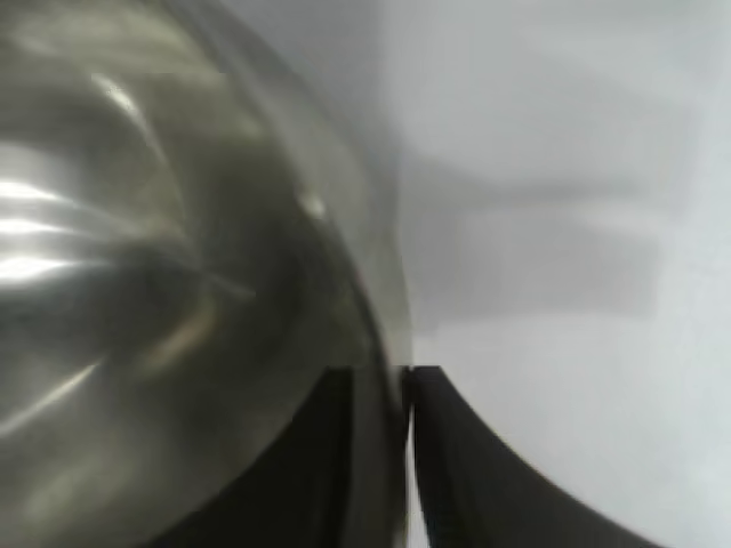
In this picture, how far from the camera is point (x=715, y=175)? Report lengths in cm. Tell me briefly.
Point (x=715, y=175) sits 15.8 cm from the camera.
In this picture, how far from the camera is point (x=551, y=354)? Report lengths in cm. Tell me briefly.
Point (x=551, y=354) sits 18.1 cm from the camera.
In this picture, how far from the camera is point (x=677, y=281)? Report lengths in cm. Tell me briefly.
Point (x=677, y=281) sits 16.6 cm from the camera.
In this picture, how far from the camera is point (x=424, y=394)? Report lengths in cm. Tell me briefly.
Point (x=424, y=394) sits 10.4 cm from the camera.
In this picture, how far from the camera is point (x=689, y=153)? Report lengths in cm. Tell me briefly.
Point (x=689, y=153) sits 15.9 cm from the camera.
